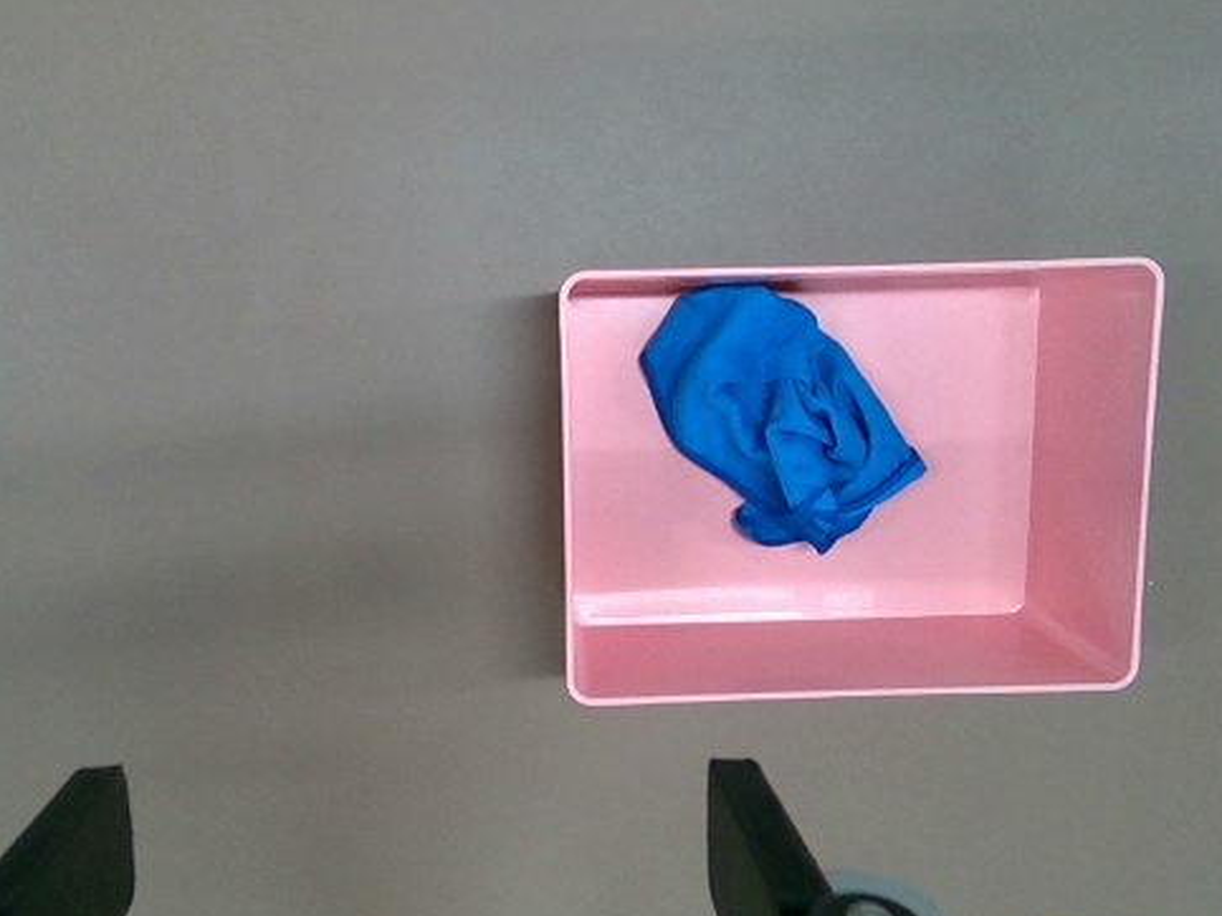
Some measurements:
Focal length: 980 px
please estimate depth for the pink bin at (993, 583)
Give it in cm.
Approximately 63.6 cm.
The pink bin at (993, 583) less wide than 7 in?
No.
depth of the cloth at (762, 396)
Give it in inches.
Approximately 23.2 in.
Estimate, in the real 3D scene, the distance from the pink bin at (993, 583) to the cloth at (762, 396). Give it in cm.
Approximately 21.0 cm.
